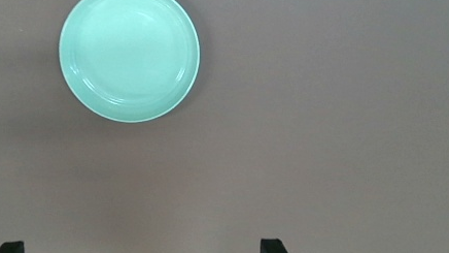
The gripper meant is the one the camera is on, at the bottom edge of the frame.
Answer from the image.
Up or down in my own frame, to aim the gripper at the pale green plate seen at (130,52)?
In the tool frame, the vertical direction toward the pale green plate seen at (130,52) is up.
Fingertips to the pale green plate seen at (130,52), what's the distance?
The fingertips are 44 cm from the pale green plate.
